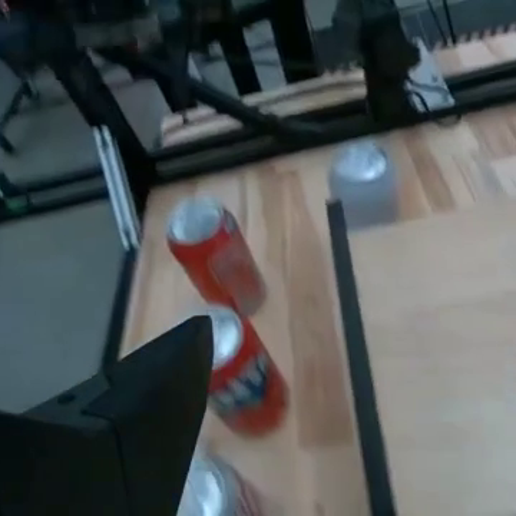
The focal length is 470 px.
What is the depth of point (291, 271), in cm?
51.8
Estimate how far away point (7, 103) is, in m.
2.676
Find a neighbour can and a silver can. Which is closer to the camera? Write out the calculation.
Neighbour can: pixel (217, 495), depth ≈ 26.2 cm
Silver can: pixel (364, 177), depth ≈ 41.2 cm
Compare the depths: 26.2 < 41.2
Answer: neighbour can
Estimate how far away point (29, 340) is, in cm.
157.5
